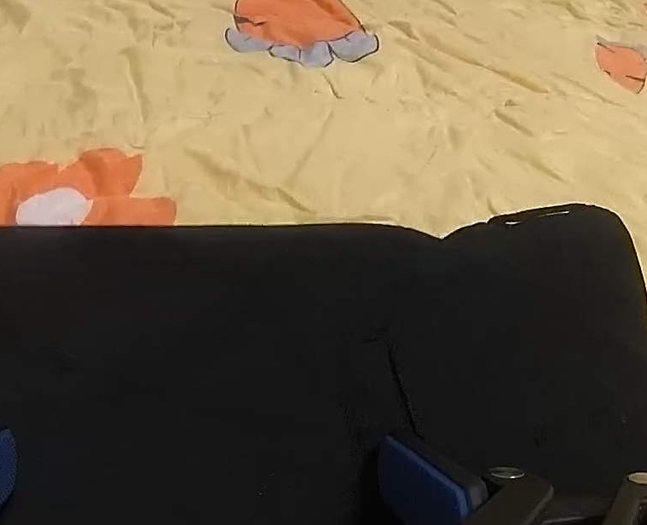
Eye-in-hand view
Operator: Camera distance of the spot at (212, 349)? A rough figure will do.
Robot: 165 millimetres.
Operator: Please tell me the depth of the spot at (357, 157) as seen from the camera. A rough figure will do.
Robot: 291 millimetres.
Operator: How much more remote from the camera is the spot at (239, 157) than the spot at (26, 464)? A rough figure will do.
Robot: 143 millimetres.
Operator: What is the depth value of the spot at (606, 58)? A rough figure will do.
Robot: 444 millimetres.
